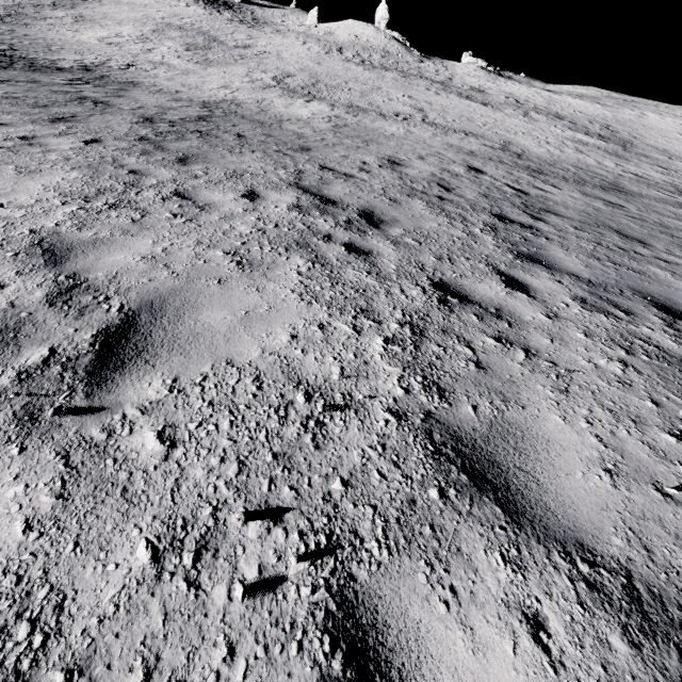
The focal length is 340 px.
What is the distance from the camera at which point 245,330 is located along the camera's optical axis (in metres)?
2.68

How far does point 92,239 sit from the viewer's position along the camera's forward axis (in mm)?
3561

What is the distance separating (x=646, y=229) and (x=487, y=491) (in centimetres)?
954

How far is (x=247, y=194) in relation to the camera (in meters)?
5.51

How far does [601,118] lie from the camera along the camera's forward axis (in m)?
28.6

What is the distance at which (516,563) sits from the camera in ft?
5.18

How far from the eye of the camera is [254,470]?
70.3 inches

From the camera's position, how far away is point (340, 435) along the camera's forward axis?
6.63 ft

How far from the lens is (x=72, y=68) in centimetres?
1653

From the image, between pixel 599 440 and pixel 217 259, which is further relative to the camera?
pixel 217 259

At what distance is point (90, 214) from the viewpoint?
13.3 ft

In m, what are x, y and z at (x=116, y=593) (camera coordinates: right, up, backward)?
(-0.87, -0.98, -1.33)

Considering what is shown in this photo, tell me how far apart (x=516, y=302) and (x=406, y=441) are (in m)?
2.52

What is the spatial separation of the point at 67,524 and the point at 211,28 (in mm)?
56769

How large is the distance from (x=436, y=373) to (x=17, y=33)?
40.0m

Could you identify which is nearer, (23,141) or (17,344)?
(17,344)

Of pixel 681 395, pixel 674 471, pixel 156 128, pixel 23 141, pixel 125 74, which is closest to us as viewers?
pixel 674 471

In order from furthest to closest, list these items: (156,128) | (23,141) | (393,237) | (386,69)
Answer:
1. (386,69)
2. (156,128)
3. (23,141)
4. (393,237)

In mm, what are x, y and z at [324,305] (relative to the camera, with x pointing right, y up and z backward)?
(-151, 326, -3115)

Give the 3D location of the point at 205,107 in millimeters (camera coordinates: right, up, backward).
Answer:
(-5444, 9373, -13664)

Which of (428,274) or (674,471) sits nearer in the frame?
(674,471)

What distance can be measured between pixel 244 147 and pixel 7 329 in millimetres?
7814

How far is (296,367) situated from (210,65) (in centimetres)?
3288
